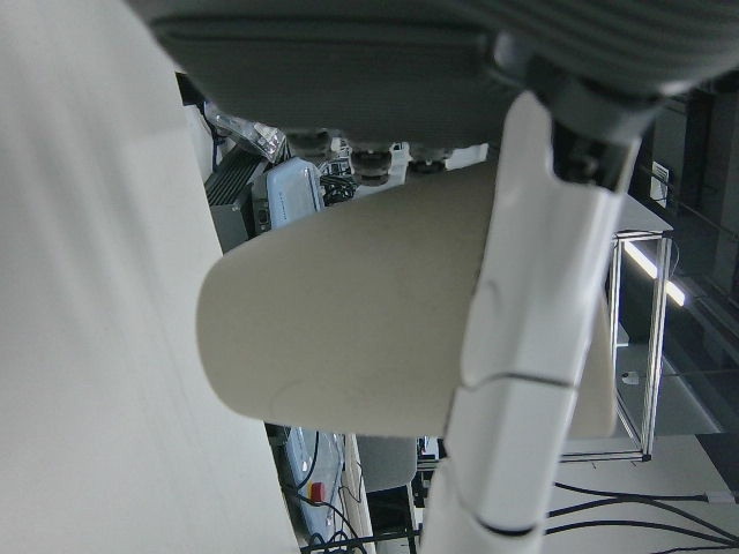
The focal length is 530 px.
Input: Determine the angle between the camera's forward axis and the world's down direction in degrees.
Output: 81
